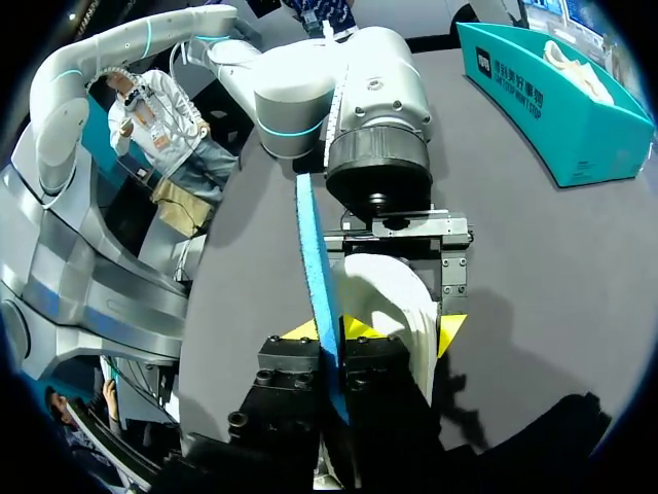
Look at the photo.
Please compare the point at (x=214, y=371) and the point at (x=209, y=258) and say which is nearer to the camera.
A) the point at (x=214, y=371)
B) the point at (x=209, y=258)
A) the point at (x=214, y=371)
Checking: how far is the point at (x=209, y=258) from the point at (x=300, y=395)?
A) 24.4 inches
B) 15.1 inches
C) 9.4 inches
B) 15.1 inches
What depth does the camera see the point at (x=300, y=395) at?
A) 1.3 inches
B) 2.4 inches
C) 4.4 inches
B) 2.4 inches
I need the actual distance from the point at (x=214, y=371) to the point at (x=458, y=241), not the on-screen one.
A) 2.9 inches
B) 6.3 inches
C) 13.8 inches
C) 13.8 inches
